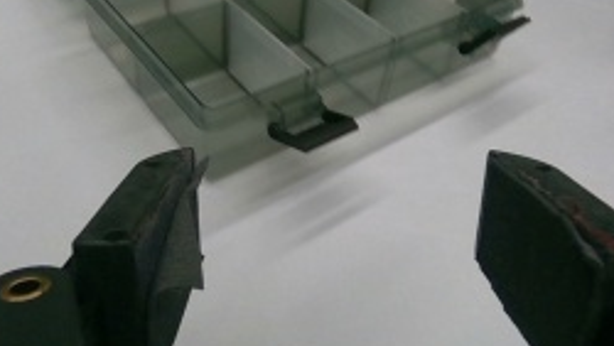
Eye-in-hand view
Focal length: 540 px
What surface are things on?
A plain white surface
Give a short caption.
Open gripper facing a clear compartment box
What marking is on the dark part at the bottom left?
A brass-coloured ring around a hole
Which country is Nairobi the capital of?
Nairobi is the capital of Kenya.
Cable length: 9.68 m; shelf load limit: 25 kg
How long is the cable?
9.68 m
Please determine how far apart the surface at (475, 298) and the surface at (224, 3) are. (in inches) Just the number.
6.6
